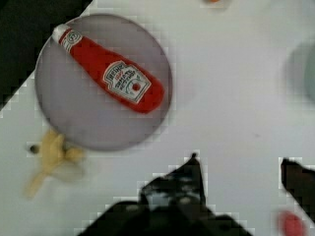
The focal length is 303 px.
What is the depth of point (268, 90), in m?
0.552
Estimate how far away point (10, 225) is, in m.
0.548
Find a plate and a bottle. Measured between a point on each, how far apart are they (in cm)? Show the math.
Plate: at (85, 122), depth ≈ 52.9 cm
Bottle: at (111, 78), depth ≈ 48.2 cm
Difference across the image ≈ 9.2 cm
Depth difference = 52.9 − 48.2 = 4.7 cm
Total distance = √(difference across the image² + depth difference²) = √(9.2² + 4.7²) = 10.3 cm
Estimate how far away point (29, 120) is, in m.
0.543
